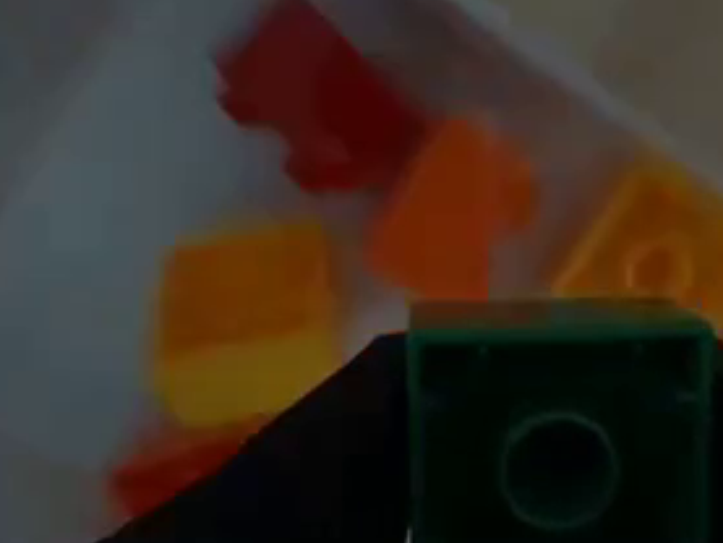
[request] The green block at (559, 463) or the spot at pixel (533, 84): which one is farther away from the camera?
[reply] The spot at pixel (533, 84).
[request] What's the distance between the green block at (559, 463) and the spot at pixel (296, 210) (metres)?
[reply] 0.12 m.
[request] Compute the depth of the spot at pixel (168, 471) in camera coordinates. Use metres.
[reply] 0.18 m.
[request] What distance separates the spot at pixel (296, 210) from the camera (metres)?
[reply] 0.19 m.
